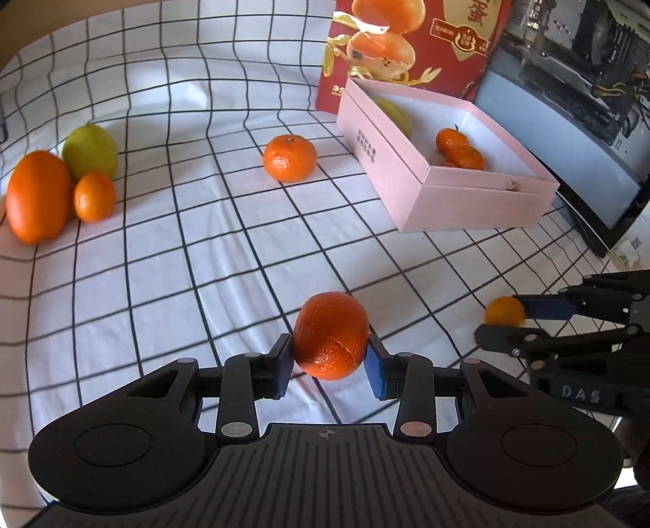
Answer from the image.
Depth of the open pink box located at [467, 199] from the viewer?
23.3 cm.
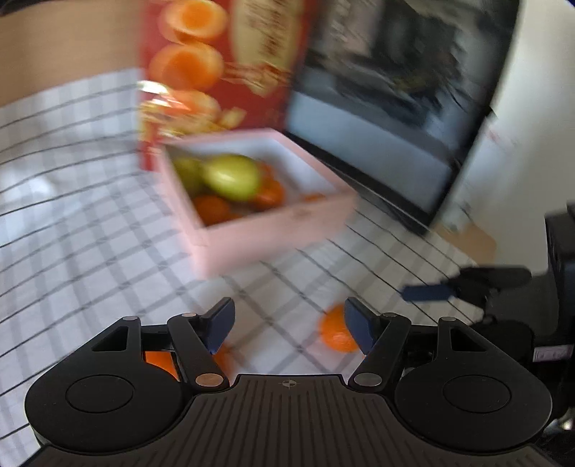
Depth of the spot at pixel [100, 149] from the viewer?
30.9 cm.
